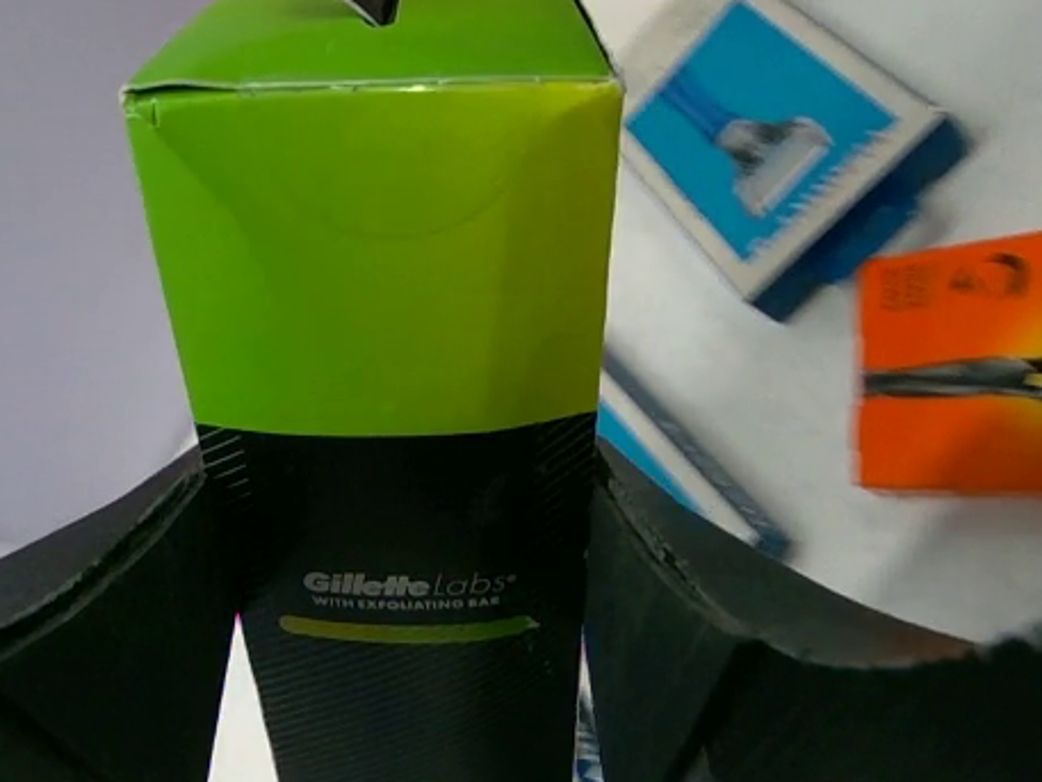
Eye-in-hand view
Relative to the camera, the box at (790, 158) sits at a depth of 417 millimetres.
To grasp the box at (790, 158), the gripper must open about 110 millimetres.
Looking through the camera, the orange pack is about 327 millimetres away.
